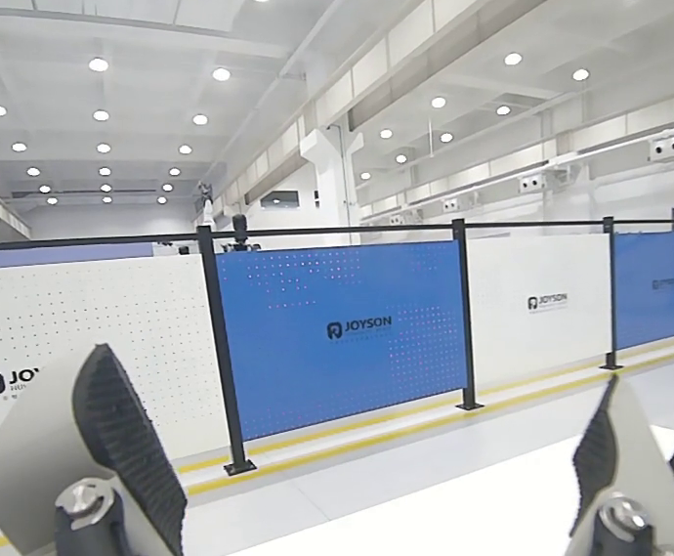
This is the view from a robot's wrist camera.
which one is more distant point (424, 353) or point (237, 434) Point (424, 353)
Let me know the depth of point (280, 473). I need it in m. Around 2.06m
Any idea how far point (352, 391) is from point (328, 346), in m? Around 0.29m
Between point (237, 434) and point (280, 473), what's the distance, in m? Around 0.30m
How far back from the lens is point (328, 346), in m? Around 2.45m
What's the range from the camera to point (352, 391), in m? Around 2.49m
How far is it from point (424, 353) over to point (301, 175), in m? Around 5.74m
